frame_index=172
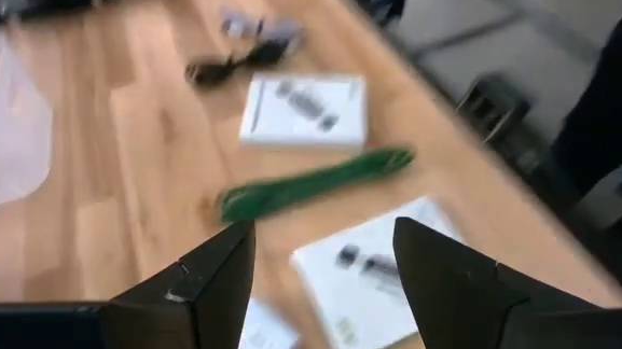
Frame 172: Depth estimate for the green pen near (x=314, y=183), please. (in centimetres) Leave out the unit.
29.9

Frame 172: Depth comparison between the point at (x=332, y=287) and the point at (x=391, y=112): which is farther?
point at (x=391, y=112)

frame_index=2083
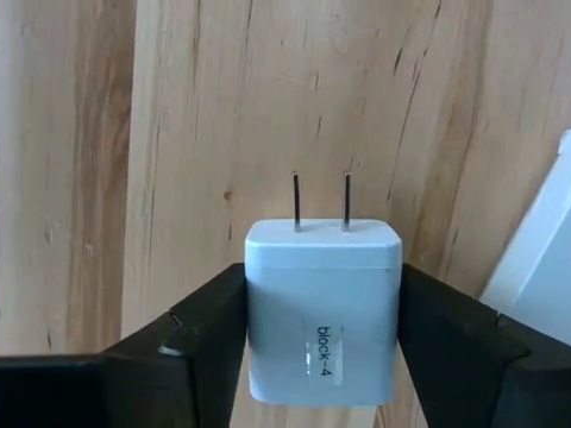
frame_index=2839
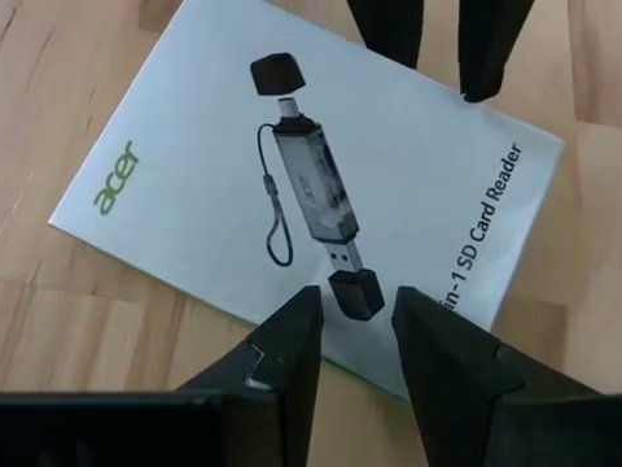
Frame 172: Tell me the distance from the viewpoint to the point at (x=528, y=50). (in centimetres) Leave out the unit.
139.9

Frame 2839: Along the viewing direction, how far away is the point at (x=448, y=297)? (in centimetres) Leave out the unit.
10.0

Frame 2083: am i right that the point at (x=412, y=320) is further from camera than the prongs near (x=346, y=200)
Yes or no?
No.

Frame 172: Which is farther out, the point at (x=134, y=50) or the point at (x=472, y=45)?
point at (x=472, y=45)

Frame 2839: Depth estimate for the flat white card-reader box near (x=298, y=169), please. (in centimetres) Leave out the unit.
10.4

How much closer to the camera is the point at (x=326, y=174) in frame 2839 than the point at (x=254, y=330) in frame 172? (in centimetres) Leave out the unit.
11.4

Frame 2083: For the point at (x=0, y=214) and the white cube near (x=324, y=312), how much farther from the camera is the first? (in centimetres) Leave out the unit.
2.9

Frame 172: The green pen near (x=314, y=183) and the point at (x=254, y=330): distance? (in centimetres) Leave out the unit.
12.8

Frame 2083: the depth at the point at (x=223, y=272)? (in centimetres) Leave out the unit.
9.6

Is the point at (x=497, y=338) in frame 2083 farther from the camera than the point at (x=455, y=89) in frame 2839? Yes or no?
No.

